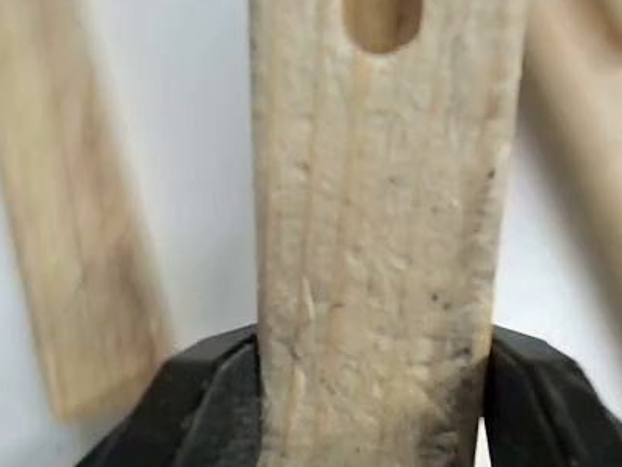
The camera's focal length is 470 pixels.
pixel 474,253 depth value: 0.074 meters.
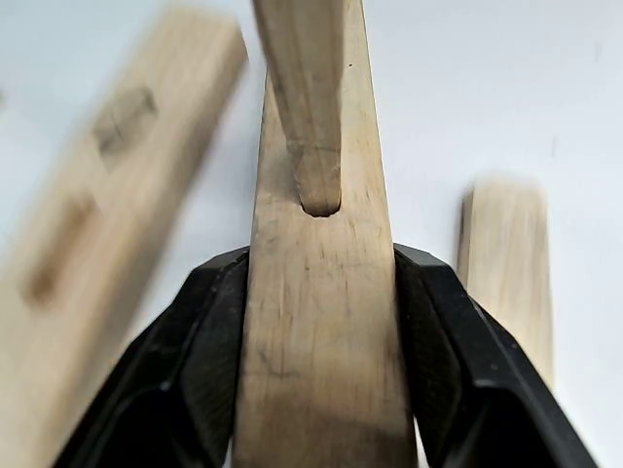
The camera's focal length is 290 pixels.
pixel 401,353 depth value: 0.073 meters.
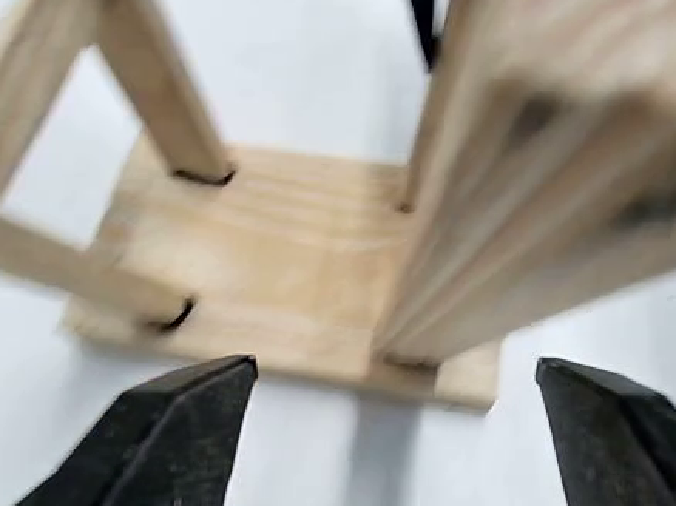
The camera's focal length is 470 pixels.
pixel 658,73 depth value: 0.054 meters.
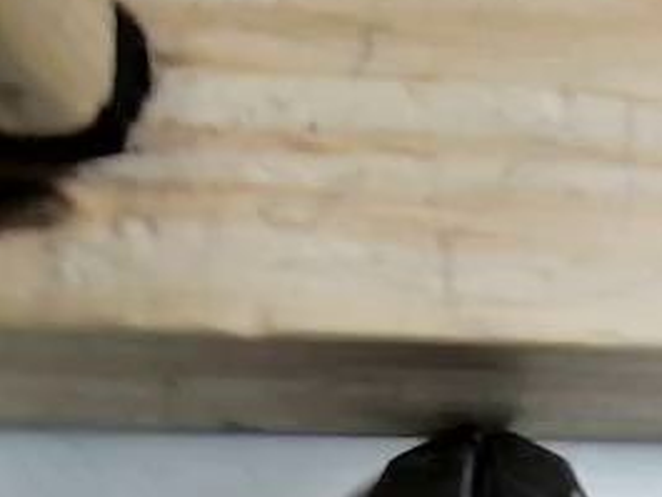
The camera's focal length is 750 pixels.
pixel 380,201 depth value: 0.077 meters.
